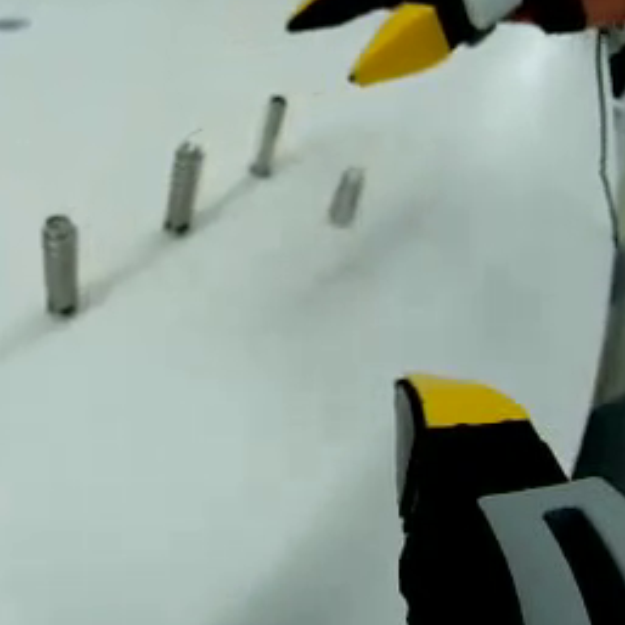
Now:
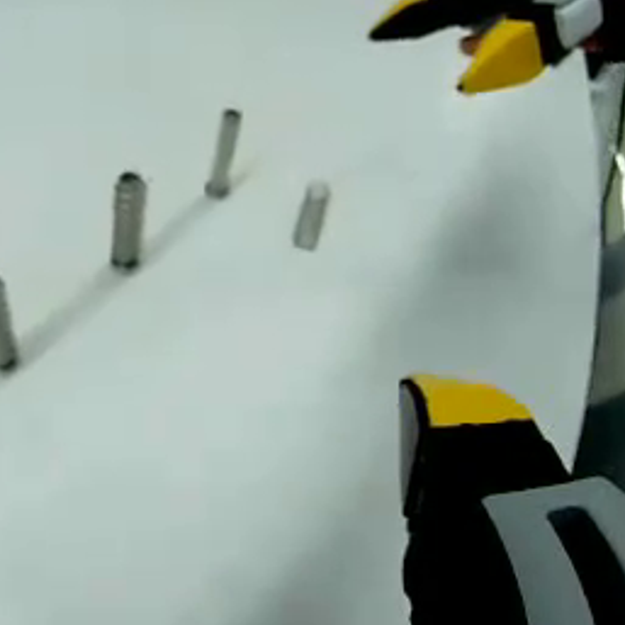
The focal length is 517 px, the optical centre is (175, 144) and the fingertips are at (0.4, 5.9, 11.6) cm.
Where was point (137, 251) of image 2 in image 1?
[189, 217]
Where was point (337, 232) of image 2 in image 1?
[370, 214]
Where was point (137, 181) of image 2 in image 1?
[194, 151]
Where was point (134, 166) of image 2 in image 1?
[193, 137]
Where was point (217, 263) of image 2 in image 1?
[260, 237]
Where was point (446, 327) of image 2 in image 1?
[467, 306]
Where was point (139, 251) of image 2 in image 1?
[191, 217]
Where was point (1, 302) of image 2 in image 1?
[71, 247]
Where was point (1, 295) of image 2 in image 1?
[72, 240]
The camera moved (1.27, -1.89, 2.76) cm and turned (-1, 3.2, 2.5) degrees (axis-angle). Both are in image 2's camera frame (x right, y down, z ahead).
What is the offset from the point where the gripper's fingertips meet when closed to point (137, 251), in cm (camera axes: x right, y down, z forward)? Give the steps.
Match in image 1: (189, 217)
Lens distortion: small
Without the rotation = (189, 217) rotated by (1, -3.2, -2.5) degrees = (163, 208)
Shift in y = 208 - 251 = -43 px
Pixels from centre = 208 - 144 = 64 px
Depth = (focal length * move down - pixels from centre * move ahead) / shift = (517 * (-1.89) - 64 * 2.76) / (-43) = (-977.13 - 176.64) / (-43) = -1153.77 / (-43) = 26.8 cm
Right of the camera = (x - centre x) * depth / focal length = (137 - 175) * 26.8 / 517 = -2.0 cm
Down from the camera = (y - centre y) * depth / focal length = (251 - 144) * 26.8 / 517 = 5.5 cm
Offset = (right, down, depth) - fingertips = (-2.0, 5.5, 26.8) - (0.4, 5.9, 11.6) = (-2.4, -0.4, 15.2) cm
Would closing now pinch that exact spot? no
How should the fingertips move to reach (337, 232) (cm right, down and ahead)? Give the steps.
Match in image 1: (370, 214)
Lens distortion: small
Without the rotation = (370, 214) rotated by (1, -3.2, -2.5) degrees = (340, 196)
Shift in y = 196 - 232 = -36 px
Pixels from centre = 196 - 144 = 52 px
Depth = (focal length * move down - pixels from centre * move ahead) / shift = (517 * (-1.89) - 52 * 2.76) / (-36) = (-977.13 - 143.52) / (-36) = -1120.65 / (-36) = 31.1 cm
Right of the camera: about 10.2 cm
Down from the camera: about 5.5 cm
Offset = (right, down, depth) - fingertips = (10.2, 5.5, 31.1) - (0.4, 5.9, 11.6) = (9.8, -0.4, 19.5) cm
Would closing now pinch that exact spot? no
